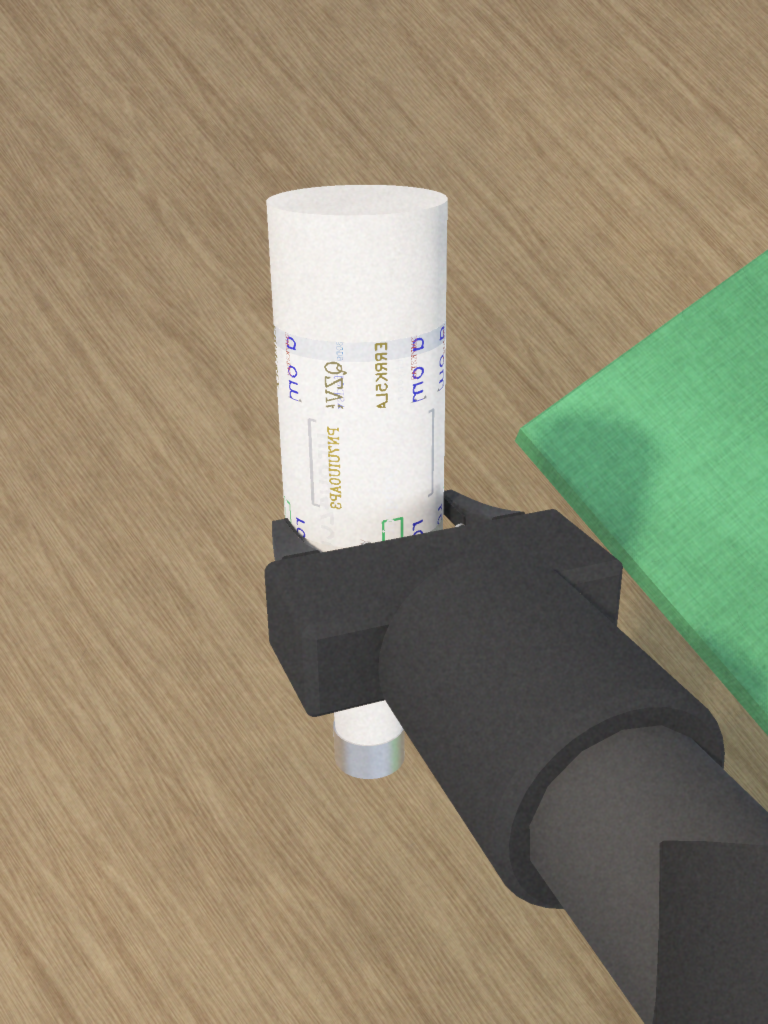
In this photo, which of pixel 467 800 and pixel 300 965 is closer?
pixel 467 800

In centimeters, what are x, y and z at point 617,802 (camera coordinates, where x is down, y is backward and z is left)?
(6.2, -22.4, -5.0)

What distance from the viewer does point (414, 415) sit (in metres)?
0.357

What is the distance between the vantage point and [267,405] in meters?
1.778

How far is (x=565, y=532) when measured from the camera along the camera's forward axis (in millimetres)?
347

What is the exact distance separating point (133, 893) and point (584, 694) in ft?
4.724

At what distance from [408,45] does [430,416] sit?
6.176ft

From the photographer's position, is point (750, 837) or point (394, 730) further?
point (394, 730)

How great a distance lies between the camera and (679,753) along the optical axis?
23.4cm

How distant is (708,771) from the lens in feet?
0.751

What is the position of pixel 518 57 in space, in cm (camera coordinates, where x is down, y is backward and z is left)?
(-88.0, -203.6, -26.0)

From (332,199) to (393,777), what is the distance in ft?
4.408

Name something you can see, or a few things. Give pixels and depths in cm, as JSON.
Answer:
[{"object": "bottle", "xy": [361, 387], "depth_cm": 34.6}]

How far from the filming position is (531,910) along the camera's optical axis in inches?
60.69

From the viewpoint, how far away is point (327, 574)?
32.3 centimetres

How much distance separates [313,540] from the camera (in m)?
0.377

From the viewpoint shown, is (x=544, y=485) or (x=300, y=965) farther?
(x=544, y=485)

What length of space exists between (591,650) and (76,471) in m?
1.574
